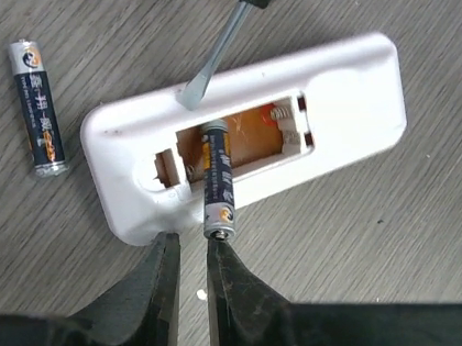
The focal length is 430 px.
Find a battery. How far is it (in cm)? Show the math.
Position in the image: (23, 53)
Edge pixels: (22, 39), (53, 175)
Apparent size = √((53 − 22)² + (175 − 39)²) = 139 px
Physical size ≈ 4.2 cm
Depth = focal length × physical size ÷ apparent size = 430 × 4.2 ÷ 139 = 13.0 cm
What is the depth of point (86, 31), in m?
0.144
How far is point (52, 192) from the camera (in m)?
0.147
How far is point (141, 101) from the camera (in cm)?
13.6
